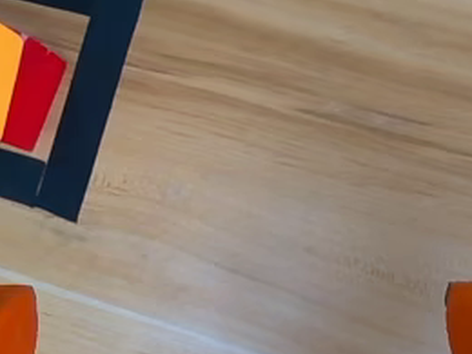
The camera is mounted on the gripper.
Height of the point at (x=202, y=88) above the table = 0.0 centimeters
